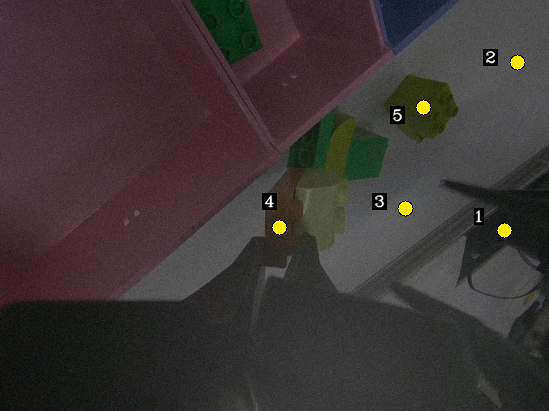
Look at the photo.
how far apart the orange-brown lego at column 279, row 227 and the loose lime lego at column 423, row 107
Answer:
0.179 meters
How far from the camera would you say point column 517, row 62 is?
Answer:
0.345 meters
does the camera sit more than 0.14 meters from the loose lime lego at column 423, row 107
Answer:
yes
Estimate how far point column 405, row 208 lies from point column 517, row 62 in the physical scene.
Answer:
0.189 meters
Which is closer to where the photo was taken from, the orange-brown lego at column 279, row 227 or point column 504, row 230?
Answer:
the orange-brown lego at column 279, row 227
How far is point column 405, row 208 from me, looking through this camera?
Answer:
0.363 meters
